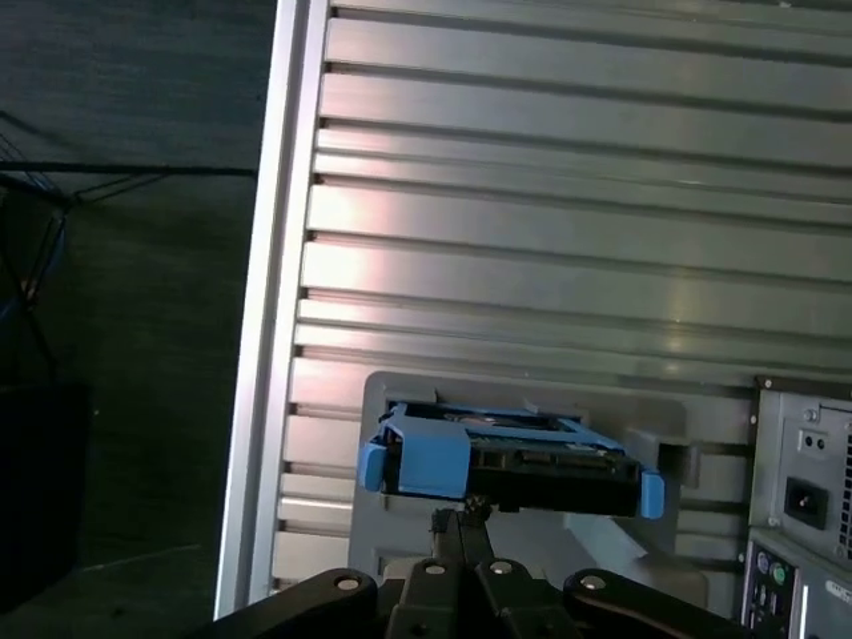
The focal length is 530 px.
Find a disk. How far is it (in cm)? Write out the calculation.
Position in the image: (513, 457)
Endpoints: (363, 446), (661, 474)
Apparent size = √((661 − 363)² + (474 − 446)²) = 299 px
Actual size ≈ 11.4 cm
Depth = focal length × actual size / apparent size = 530 × 11.4 / 299 = 20.2 cm
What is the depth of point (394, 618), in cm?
8.9
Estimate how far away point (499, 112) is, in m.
0.364
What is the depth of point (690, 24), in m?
0.363
